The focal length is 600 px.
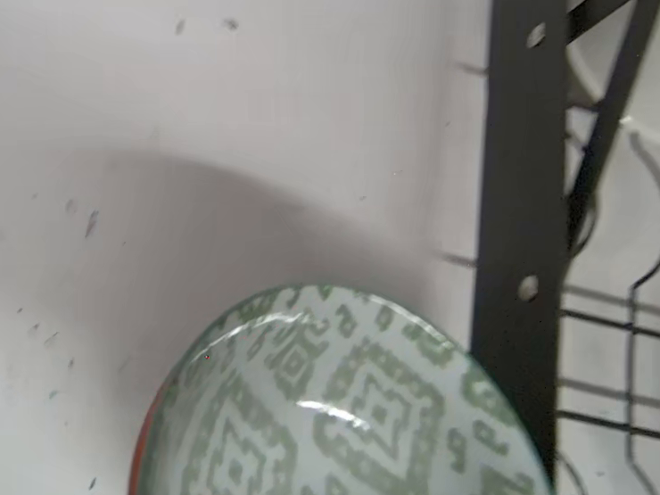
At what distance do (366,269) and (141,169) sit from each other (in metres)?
0.104

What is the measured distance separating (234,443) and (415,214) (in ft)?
0.440

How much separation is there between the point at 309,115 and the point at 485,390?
13.6 centimetres

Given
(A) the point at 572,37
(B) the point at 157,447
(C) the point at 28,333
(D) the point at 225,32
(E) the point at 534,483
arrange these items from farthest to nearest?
(D) the point at 225,32, (A) the point at 572,37, (C) the point at 28,333, (E) the point at 534,483, (B) the point at 157,447

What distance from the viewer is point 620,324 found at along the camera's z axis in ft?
0.961

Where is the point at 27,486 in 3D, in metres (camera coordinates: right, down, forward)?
(-0.110, 0.081, 0.205)

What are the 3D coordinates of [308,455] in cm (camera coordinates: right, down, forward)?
(-0.9, 6.3, 20.2)

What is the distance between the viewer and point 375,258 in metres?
0.270

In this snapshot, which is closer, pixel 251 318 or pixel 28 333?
pixel 251 318

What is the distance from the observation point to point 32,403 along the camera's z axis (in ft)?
0.692

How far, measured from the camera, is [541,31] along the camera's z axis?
248mm

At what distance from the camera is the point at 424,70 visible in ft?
0.985

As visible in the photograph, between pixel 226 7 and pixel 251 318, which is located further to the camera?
pixel 226 7

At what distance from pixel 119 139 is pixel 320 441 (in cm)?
13.8

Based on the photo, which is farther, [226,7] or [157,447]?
[226,7]

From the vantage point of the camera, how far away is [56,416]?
213 mm

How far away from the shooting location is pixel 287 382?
0.650 ft

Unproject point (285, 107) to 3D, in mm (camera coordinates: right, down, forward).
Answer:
(-22, -60, 272)

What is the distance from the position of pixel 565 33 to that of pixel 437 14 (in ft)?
0.290

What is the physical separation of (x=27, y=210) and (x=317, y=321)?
12.7 cm

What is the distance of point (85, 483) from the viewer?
0.696 ft

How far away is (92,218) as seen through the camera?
23.2 centimetres

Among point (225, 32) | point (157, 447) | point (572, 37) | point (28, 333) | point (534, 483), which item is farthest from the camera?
point (225, 32)
